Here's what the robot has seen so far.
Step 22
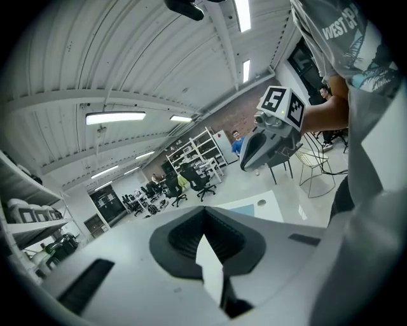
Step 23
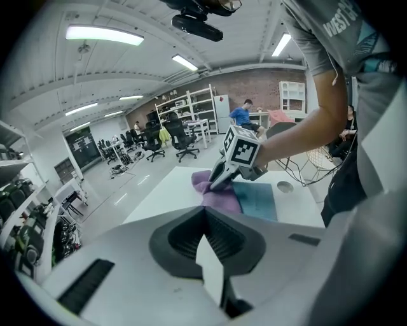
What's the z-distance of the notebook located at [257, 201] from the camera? around 0.25 m
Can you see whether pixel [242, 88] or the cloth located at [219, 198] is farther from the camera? pixel [242, 88]
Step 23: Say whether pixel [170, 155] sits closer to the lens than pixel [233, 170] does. no
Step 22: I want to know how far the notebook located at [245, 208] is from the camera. around 0.56 m
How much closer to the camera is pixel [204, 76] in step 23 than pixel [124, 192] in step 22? 1.40 m
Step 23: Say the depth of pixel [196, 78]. around 3.41 m
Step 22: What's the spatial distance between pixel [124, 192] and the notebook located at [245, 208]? around 6.56 m
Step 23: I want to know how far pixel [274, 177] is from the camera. around 0.32 m
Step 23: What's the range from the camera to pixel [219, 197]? around 0.27 m
